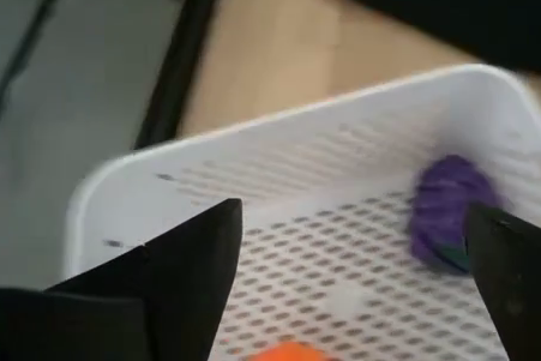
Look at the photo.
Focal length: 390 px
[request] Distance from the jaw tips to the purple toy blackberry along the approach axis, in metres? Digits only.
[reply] 0.069
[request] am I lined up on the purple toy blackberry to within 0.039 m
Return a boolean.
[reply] false
